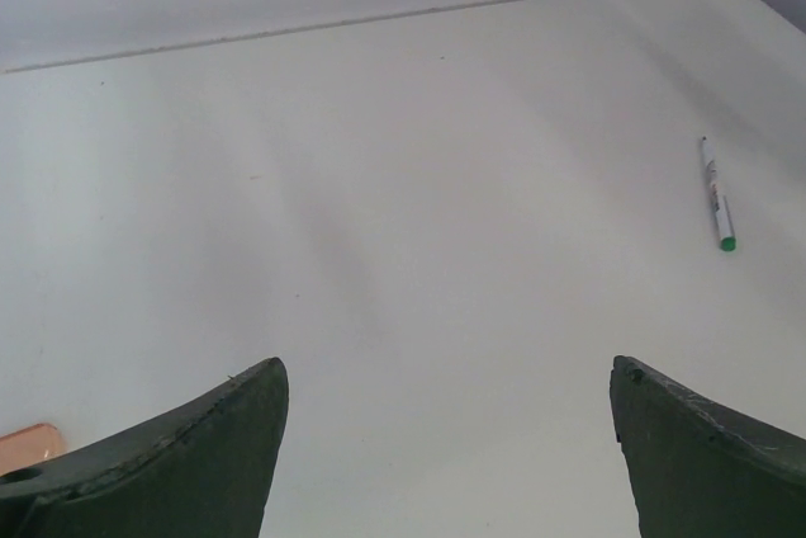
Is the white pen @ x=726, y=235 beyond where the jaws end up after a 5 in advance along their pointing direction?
Yep
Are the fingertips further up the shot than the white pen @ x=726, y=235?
Nope
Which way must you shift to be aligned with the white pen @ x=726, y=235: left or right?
Right
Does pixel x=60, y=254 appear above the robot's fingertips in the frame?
Yep
